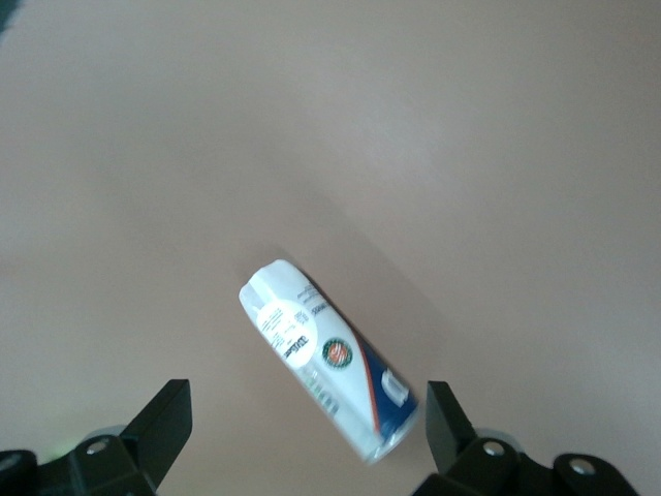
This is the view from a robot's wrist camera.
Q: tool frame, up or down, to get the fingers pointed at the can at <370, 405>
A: Go down.
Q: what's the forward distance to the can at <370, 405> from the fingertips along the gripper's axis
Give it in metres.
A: Estimated 0.190 m.
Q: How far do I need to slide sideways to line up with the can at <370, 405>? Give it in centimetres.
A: It comes to 4.3 cm right.
